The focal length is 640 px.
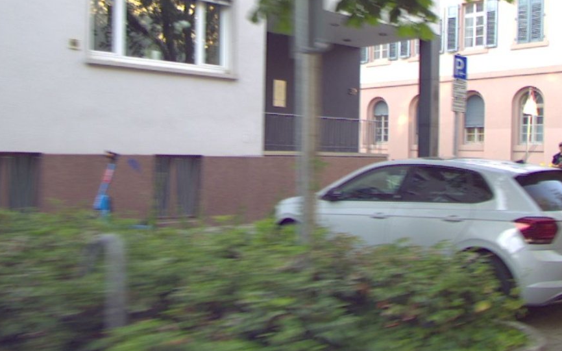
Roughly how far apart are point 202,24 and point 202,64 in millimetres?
659

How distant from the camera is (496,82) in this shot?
26.3 meters

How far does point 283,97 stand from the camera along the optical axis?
599 inches

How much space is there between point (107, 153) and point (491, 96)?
20.7 metres

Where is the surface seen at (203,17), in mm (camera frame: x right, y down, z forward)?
(-1349, -2614, 10967)

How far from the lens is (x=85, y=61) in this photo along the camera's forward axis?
9347 mm

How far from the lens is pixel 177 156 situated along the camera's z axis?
34.8ft

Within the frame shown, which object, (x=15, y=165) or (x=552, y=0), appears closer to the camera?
(x=15, y=165)

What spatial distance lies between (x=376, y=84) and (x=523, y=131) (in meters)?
7.43

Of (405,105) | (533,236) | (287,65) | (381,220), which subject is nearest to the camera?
(533,236)

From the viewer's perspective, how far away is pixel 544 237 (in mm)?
5763

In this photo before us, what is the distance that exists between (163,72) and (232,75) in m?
1.38

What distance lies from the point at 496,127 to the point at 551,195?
70.2 feet

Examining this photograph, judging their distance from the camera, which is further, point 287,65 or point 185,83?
point 287,65

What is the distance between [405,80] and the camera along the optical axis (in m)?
29.6

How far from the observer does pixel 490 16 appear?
91.6ft

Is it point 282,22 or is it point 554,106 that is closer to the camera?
point 282,22

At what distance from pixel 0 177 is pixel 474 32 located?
2332 centimetres

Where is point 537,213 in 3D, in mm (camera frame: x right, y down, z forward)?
(2198, 309, 5759)

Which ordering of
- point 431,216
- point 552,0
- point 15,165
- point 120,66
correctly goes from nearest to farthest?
point 431,216, point 15,165, point 120,66, point 552,0

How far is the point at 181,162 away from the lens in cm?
1053

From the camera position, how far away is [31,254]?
5.27 metres

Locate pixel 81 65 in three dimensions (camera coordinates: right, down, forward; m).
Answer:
(-2.96, -1.56, 9.31)
